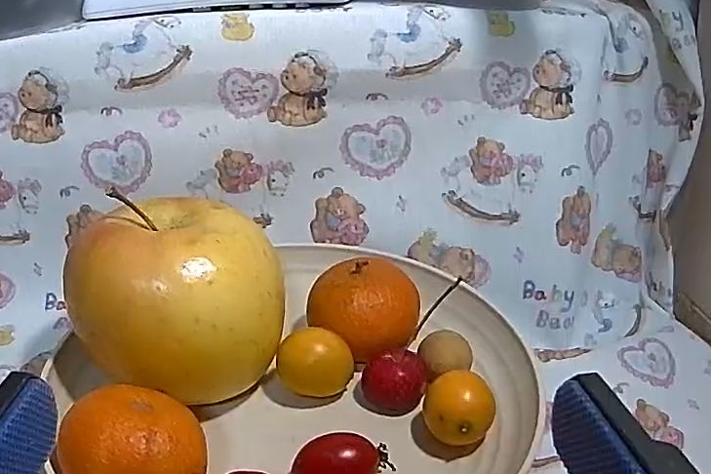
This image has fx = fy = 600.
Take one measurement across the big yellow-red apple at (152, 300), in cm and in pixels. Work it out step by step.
Real span ≈ 8.3 cm
Endpoints: (65, 300), (284, 300)
Span in the image = 284 − 65 = 219 px
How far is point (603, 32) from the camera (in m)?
0.290
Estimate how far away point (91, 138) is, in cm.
28.5
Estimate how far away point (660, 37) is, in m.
0.287
